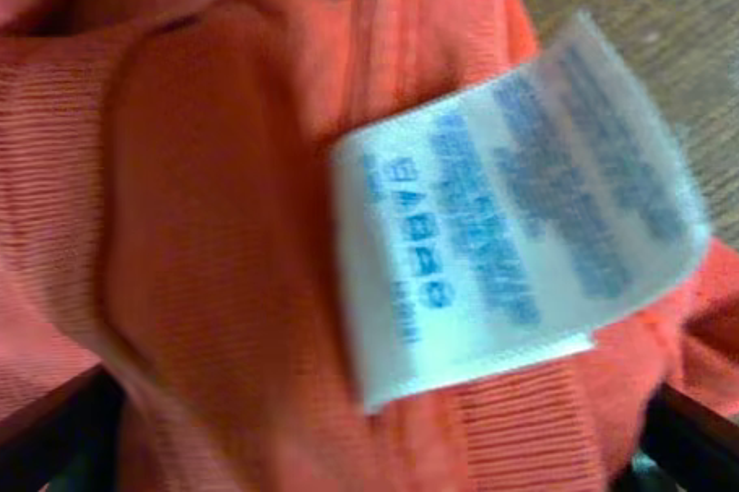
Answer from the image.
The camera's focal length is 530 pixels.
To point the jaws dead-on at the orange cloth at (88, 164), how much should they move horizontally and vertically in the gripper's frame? Left by 0.038 meters; up by 0.044 meters
